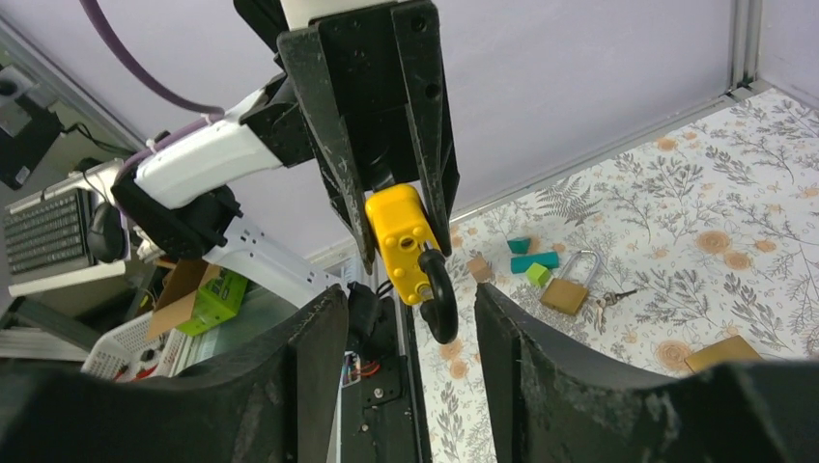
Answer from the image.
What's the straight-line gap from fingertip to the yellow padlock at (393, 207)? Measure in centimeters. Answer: 5.3 cm.
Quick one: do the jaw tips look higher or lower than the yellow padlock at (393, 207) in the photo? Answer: Lower.
